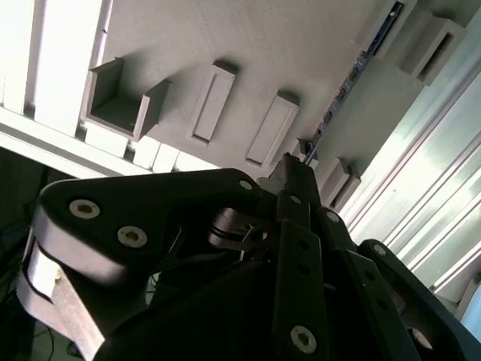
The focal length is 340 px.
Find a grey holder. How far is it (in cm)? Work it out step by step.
Location: (130, 117)
Edge pixels: (89, 82), (159, 114)
Apparent span = sqrt((159 - 89)^2 + (114 - 82)^2) = 77 px
Real span ≈ 4.7 cm
Depth = focal length * real span / apparent span = 340 * 4.7 / 77 = 20.8 cm
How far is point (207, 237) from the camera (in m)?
0.108
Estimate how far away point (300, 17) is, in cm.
20.9
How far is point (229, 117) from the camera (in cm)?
24.4
